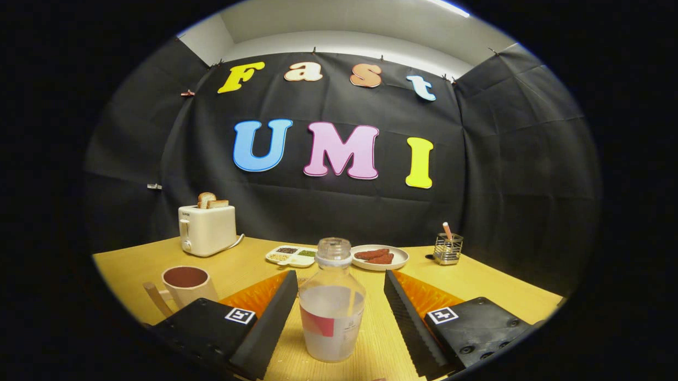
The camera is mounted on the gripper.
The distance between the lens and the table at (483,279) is 29.2 cm.
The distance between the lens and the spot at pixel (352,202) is 76.3 cm.
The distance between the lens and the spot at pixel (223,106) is 78.0 cm.
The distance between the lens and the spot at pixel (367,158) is 77.7 cm.
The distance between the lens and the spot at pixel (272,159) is 76.4 cm.
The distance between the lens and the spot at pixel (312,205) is 75.6 cm.
